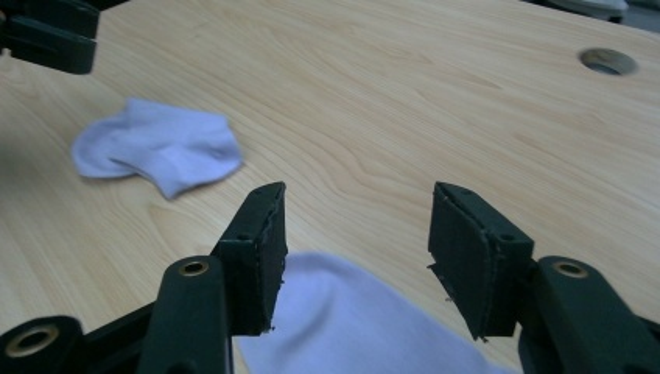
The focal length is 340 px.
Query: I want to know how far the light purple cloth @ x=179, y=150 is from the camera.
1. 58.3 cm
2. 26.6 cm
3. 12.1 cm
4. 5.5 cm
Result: 2
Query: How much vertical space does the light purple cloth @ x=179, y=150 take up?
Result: 1.8 cm
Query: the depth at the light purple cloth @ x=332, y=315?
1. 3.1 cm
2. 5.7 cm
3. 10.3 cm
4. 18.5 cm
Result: 4
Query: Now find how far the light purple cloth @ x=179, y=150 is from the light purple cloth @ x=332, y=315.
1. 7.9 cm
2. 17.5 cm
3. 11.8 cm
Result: 2
